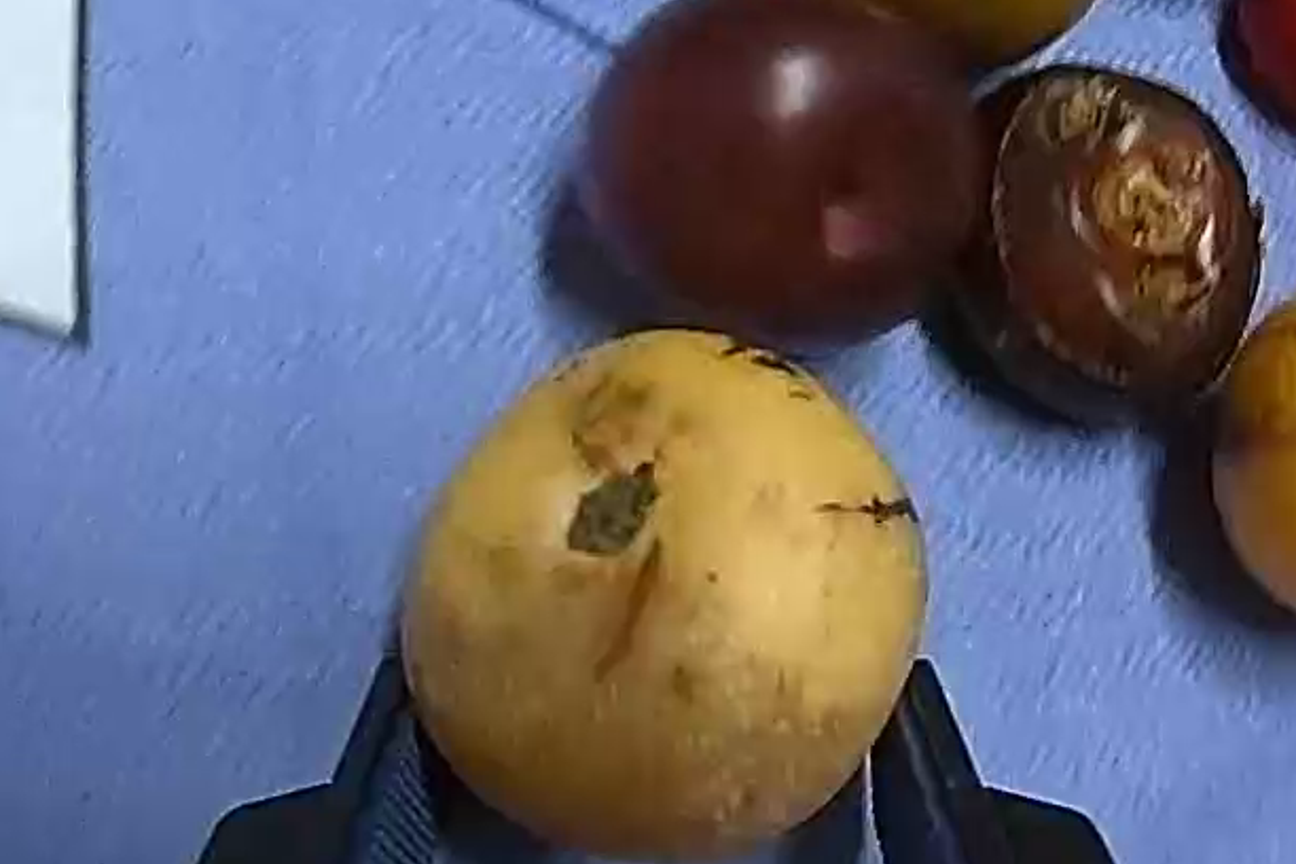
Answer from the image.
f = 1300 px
Operator: What does the pale yellow round fruit at (659, 621) measure across? Roughly is fine.
Robot: 4 cm wide.
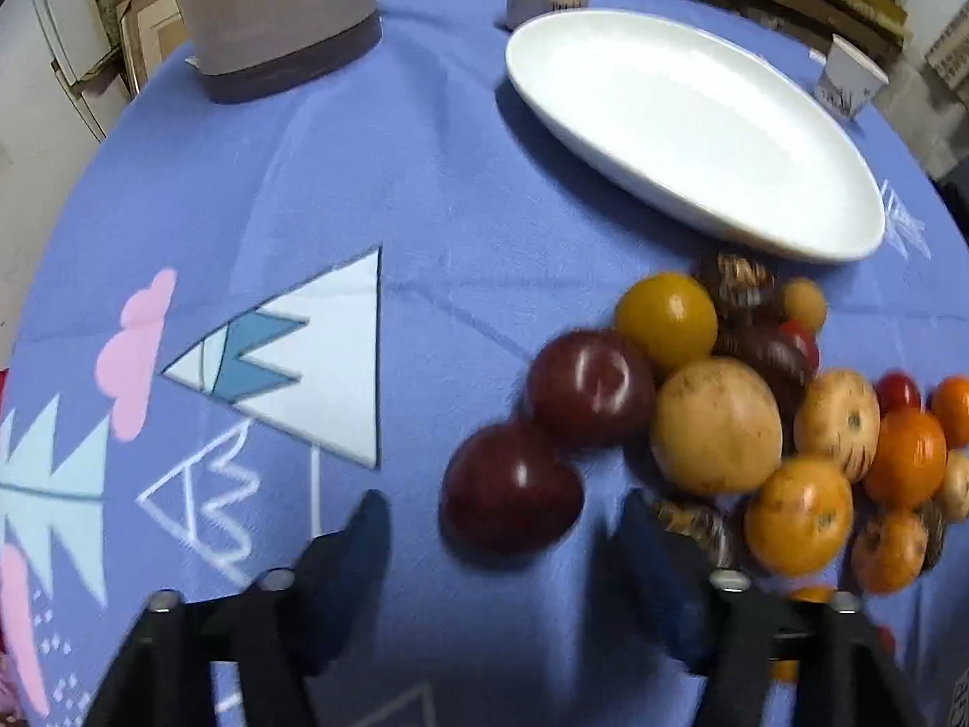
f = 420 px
Operator: What does the dark brown fruit at (513, 495) measure across? Roughly is fine.
Robot: 4 cm wide.
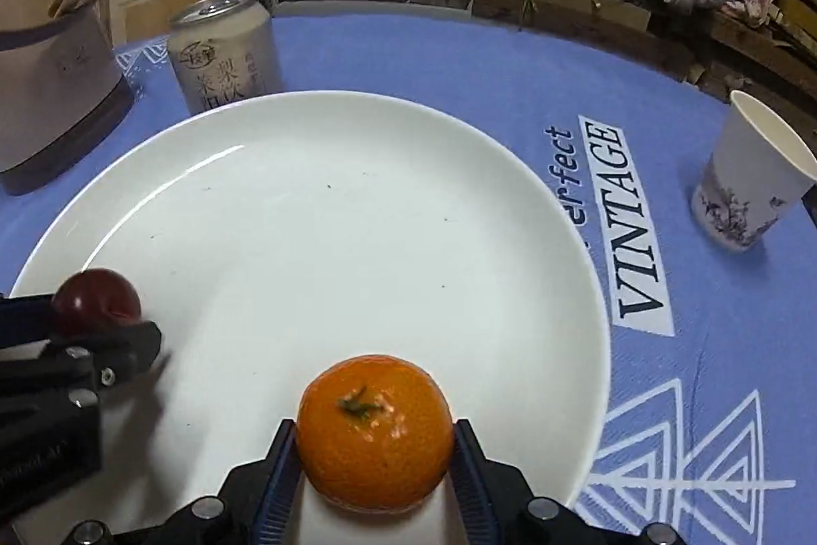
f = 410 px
Operator: What does the tangerine measure across? Roughly is fine.
Robot: 4 cm wide.
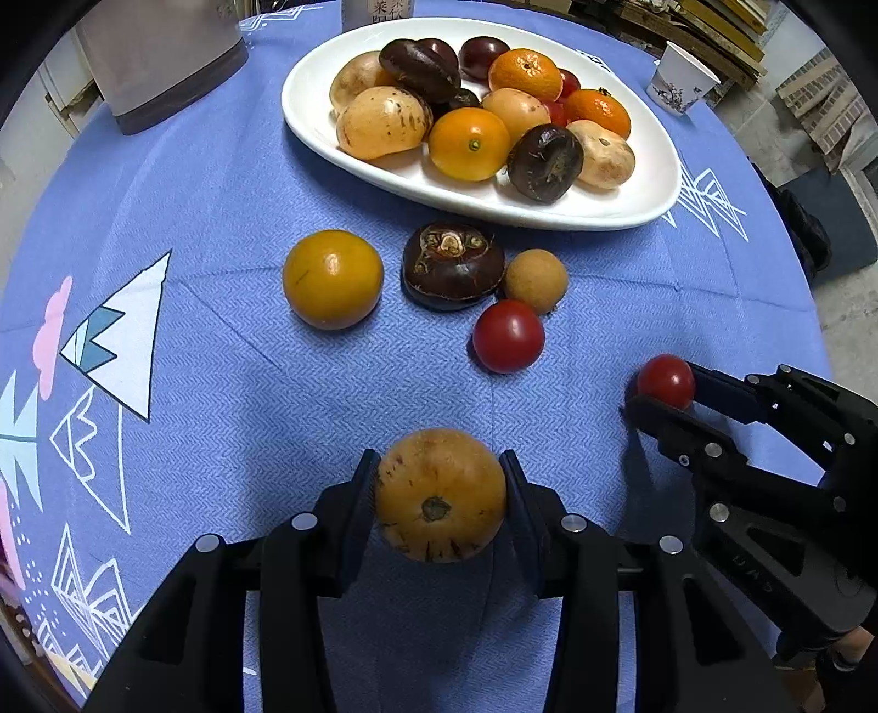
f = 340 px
Operator: What does the red tomato at (507, 335) measure across? Roughly is fine.
Robot: 3 cm wide.
